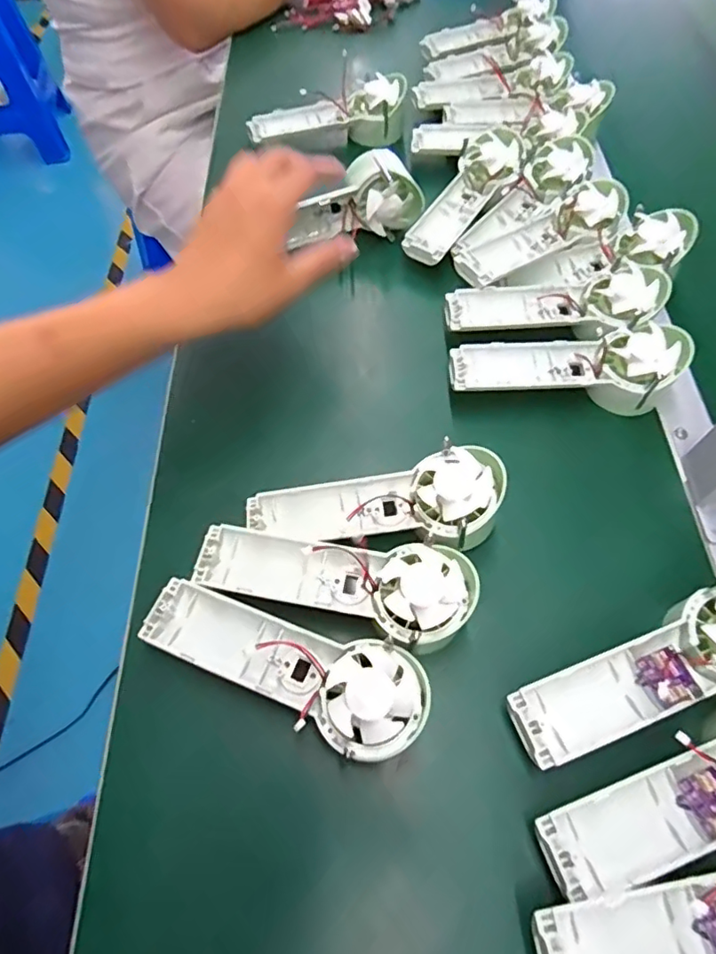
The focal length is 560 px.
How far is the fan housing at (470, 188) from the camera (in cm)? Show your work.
Endpoints: (518, 134), (406, 255)
Actual span: about 15.8 cm
Span in pixels = sqrt((518 - 406)^2 + (255 - 134)^2) = 165 px
Distance = focal length * actual span / span in pixels = 560 * 15.8 / 165 = 53.6 cm
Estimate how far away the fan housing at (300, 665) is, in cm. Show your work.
Endpoints: (166, 582), (423, 729)
Actual span: about 17.3 cm
Span in pixels = sqrt((423 - 166)^2 + (729 - 582)^2) = 296 px
Distance = focal length * actual span / span in pixels = 560 * 17.3 / 296 = 32.7 cm
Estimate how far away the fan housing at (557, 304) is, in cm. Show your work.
Endpoints: (445, 325), (670, 293)
Actual span: about 18.9 cm
Span in pixels = sqrt((670 - 445)^2 + (325 - 293)^2) = 227 px
Distance = focal length * actual span / span in pixels = 560 * 18.9 / 227 = 46.6 cm
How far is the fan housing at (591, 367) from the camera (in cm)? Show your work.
Endpoints: (450, 390), (691, 362)
Actual span: about 19.2 cm
Span in pixels = sqrt((691 - 450)^2 + (390 - 362)^2) = 243 px
Distance = focal length * actual span / span in pixels = 560 * 19.2 / 243 = 44.2 cm
